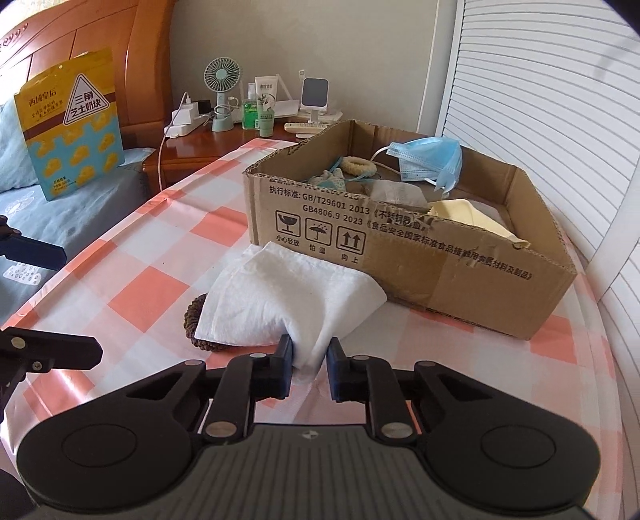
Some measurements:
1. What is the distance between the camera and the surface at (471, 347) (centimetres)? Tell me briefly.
The camera sees the surface at (471, 347) at a depth of 19.5 centimetres.
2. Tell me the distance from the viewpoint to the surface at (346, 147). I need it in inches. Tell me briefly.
In camera coordinates, the surface at (346, 147) has a depth of 15.5 inches.
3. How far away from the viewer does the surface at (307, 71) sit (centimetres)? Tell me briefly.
The range from the camera to the surface at (307, 71) is 78.6 centimetres.
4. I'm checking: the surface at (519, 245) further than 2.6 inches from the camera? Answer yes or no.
yes
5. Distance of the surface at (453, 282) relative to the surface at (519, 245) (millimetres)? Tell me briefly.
The real-world distance between the surface at (519, 245) and the surface at (453, 282) is approximately 54 millimetres.
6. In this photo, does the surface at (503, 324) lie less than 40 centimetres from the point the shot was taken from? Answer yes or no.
yes
